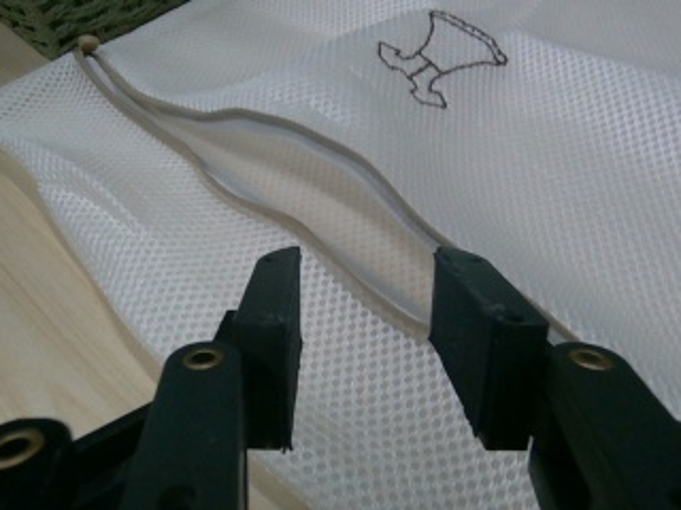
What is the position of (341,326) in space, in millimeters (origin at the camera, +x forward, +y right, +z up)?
(171, 0, -26)

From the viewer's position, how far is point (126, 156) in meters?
0.224

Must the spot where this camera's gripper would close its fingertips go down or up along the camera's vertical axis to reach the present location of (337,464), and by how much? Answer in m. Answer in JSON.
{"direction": "down", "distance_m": 0.058}

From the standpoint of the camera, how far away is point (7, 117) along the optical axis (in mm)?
246

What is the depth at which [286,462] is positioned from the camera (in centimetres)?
14.5

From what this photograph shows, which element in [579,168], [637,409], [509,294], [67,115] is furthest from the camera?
[67,115]

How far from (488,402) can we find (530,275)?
4.29 inches

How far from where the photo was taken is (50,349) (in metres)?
0.175

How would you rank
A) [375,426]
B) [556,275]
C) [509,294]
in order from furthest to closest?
[556,275] > [375,426] > [509,294]

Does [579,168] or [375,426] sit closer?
[375,426]

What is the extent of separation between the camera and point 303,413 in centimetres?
15.4

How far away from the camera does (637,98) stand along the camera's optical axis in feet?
0.755

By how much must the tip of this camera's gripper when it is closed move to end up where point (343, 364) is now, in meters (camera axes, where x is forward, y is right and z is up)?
(0.051, -0.004, -0.030)

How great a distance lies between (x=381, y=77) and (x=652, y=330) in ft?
0.511

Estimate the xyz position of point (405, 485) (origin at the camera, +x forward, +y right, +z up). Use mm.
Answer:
(142, 20, -71)

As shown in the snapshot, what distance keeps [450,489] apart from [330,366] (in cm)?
5.4

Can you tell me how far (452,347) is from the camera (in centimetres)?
9.4

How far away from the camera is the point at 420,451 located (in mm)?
147

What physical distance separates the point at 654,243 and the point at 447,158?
92 mm

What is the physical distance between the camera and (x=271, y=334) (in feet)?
0.246

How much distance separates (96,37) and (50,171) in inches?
5.40

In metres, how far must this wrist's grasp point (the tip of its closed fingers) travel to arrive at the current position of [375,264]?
0.074

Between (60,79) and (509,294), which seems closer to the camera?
(509,294)

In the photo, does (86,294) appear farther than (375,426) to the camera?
Yes

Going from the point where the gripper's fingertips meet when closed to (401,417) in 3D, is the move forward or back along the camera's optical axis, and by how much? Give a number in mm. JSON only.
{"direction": "forward", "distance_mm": 41}

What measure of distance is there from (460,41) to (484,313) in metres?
0.216

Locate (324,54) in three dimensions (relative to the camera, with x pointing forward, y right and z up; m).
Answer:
(0.227, -0.008, 0.099)
